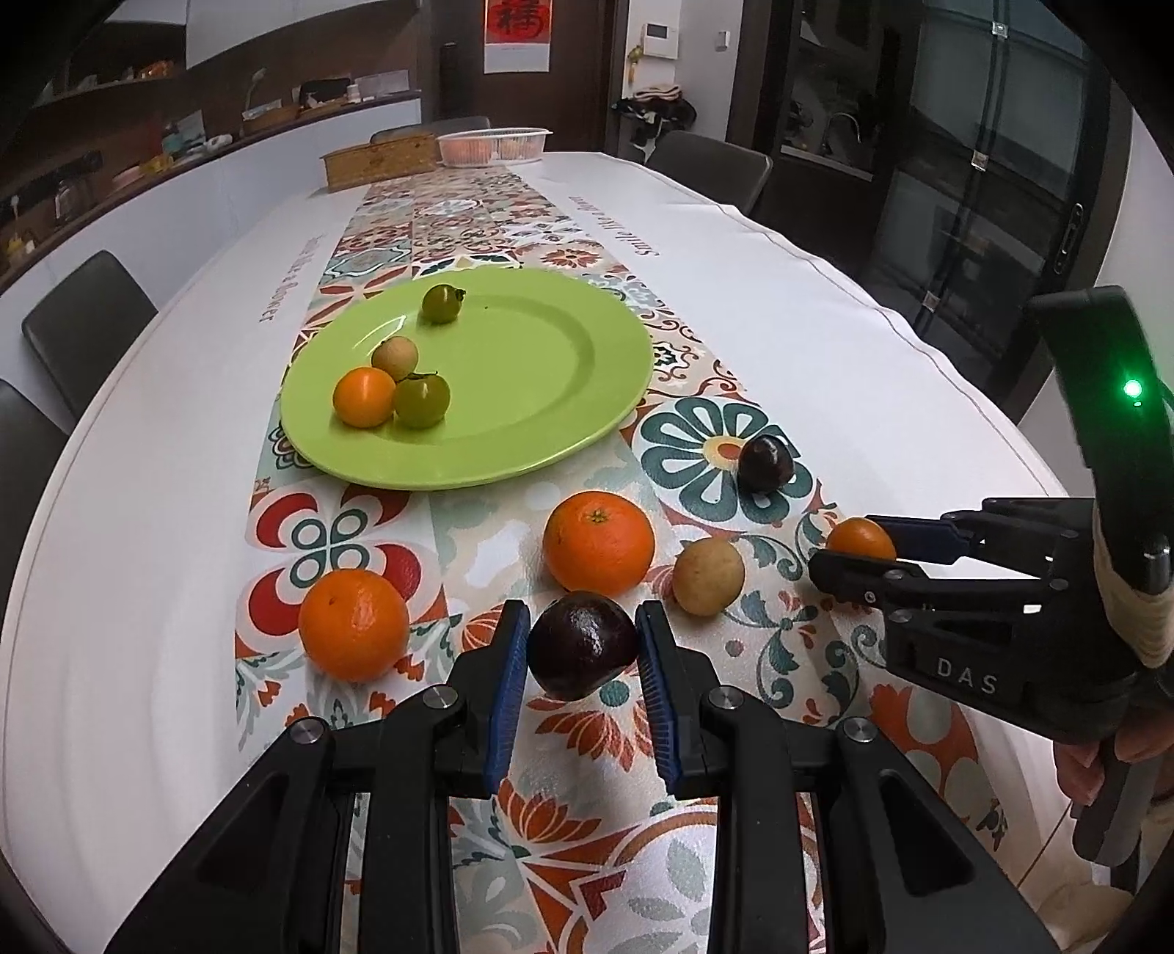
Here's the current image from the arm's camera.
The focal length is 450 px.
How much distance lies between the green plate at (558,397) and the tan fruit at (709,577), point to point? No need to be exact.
13 cm.
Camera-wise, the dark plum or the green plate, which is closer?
The dark plum.
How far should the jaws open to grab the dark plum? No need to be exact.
3 cm.
